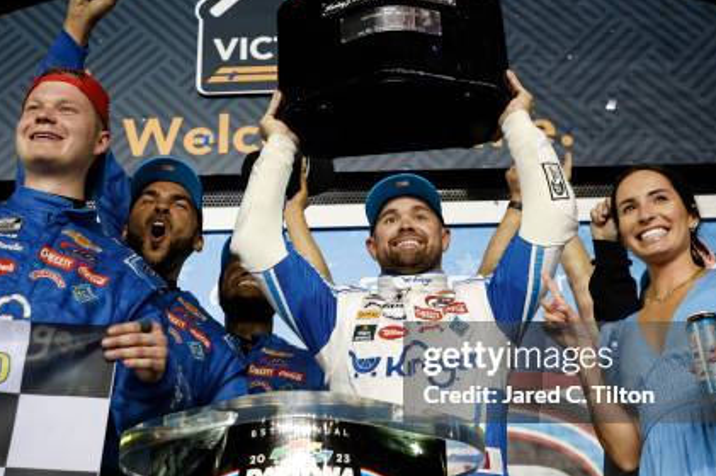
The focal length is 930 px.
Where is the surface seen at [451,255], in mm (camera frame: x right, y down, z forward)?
(387, 75, 3873)

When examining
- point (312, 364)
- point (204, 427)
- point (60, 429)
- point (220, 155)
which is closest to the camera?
point (204, 427)

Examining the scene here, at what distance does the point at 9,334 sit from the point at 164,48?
2732 millimetres

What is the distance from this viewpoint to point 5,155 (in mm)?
3976

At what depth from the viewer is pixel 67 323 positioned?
67.1 inches

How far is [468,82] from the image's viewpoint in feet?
7.58

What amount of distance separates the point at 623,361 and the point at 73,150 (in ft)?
4.48

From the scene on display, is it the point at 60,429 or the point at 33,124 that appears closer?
the point at 60,429

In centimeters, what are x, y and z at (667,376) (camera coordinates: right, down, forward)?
(61, 27, 186)

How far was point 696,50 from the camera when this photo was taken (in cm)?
411

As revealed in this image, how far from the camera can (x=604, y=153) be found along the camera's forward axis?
3960 mm

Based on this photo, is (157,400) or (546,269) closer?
(157,400)

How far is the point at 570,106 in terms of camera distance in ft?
13.2

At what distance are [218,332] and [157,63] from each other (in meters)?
1.90

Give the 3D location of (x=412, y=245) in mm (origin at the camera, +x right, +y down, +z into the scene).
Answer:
(159, 23, 2741)

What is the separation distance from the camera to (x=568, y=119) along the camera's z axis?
4.00 metres

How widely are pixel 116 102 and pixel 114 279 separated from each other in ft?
7.12

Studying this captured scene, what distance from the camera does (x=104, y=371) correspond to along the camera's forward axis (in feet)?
5.33

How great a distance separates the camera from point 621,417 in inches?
79.8

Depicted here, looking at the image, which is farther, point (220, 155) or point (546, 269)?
point (220, 155)

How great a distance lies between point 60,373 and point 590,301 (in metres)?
1.84

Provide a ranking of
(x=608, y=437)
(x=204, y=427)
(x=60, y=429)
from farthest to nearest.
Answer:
(x=608, y=437) → (x=60, y=429) → (x=204, y=427)

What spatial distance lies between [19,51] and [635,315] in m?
3.00
